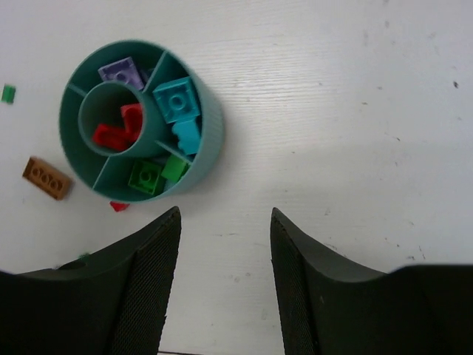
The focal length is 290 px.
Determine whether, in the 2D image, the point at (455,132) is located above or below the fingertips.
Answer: above
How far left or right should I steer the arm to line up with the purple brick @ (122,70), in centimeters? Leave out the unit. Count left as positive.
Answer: 10.9
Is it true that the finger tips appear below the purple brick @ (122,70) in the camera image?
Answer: yes
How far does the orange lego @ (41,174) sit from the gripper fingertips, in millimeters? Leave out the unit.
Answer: 350
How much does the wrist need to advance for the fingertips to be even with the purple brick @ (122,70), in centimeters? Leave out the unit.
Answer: 18.4
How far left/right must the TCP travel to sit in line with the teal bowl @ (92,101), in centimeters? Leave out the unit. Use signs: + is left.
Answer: 12.0
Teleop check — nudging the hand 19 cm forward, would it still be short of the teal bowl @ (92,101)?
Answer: no
